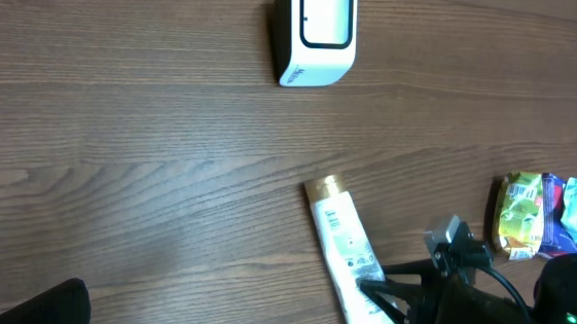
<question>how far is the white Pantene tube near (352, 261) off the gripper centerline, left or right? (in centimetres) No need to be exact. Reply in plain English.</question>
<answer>Compared with the fingertips, the white Pantene tube near (352, 261) sits off to the side by 11cm to the right.</answer>
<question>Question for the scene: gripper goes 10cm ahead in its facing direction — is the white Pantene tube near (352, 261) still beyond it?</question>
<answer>yes</answer>
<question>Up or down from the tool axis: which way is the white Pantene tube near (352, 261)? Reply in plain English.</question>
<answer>In gripper coordinates, the vertical direction toward the white Pantene tube near (352, 261) is down.</answer>
